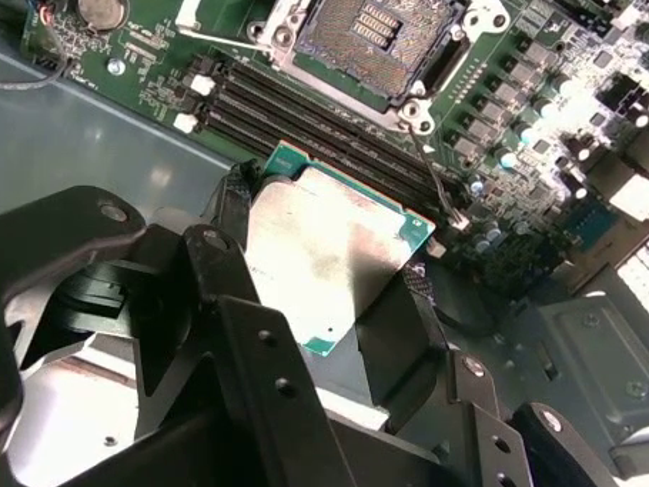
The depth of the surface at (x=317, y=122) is 28.6 cm.
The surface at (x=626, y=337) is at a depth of 26.3 cm.
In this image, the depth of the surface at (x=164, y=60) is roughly 26.8 cm.
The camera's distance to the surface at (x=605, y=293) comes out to 29.6 cm.
